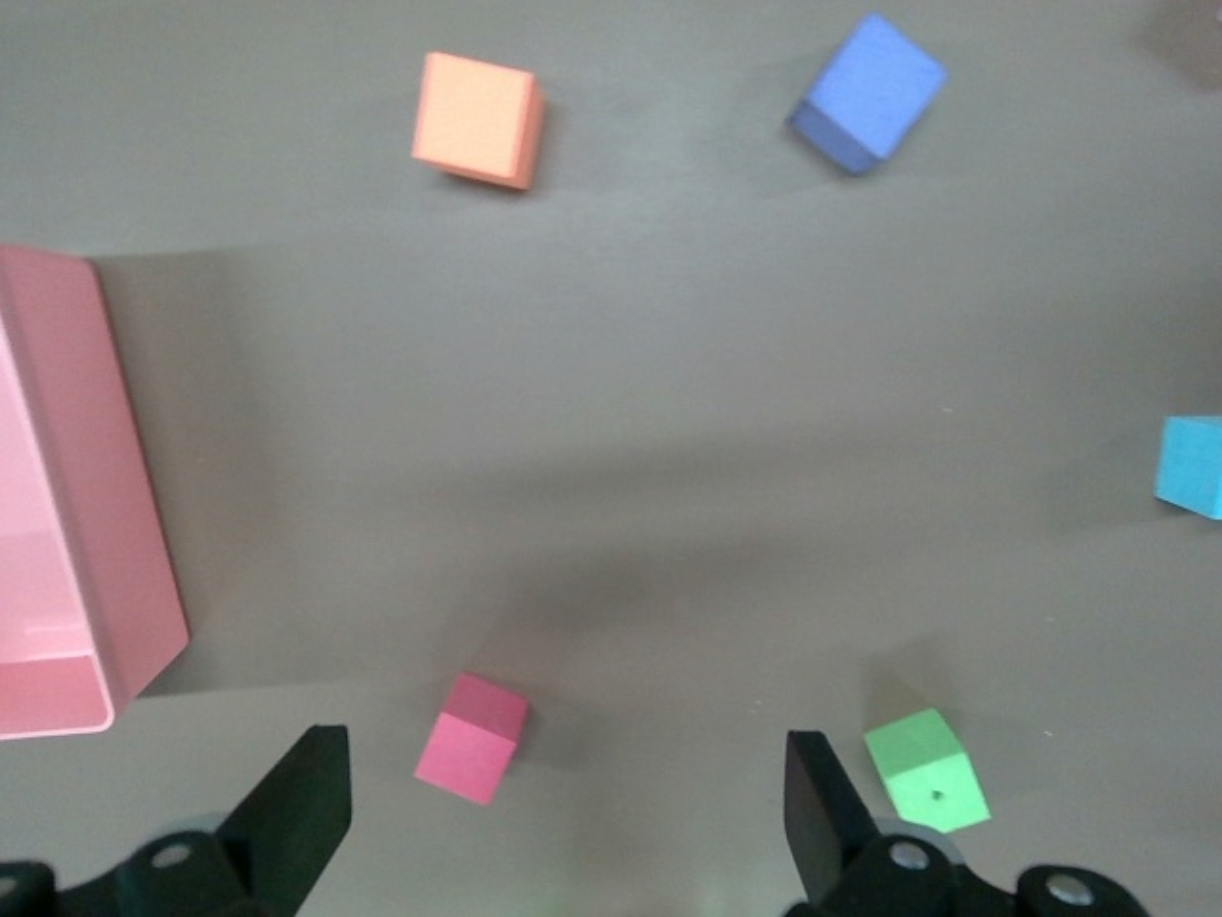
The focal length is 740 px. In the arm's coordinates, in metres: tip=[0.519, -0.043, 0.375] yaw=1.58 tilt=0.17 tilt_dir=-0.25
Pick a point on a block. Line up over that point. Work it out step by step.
Block: pixel (881, 81)
Spot straight below the gripper: (624, 420)
Gap right in the picture ≈ 0.154 m
Gap up in the picture ≈ 0.208 m
Picture right, in the arm's axes = (cos(yaw), sin(yaw)) = (cos(1.58), sin(1.58)) = (-0.009, 1.000)
Picture up, in the arm's axes = (-sin(yaw), cos(yaw)) = (-1.000, -0.009)
Move = gap right × picture right + gap up × picture up = 0.154 × (-0.009, 1.000) + 0.208 × (-1.000, -0.009) = (-0.209, 0.152) m
Goal = tip + move = (0.519, -0.043) + (-0.209, 0.152) = (0.310, 0.109) m
Distance to move = √((-0.209)² + 0.152²) = 0.258 m
Lined up already (within 0.02 m)? 0.258 ≥ 0.02, so no
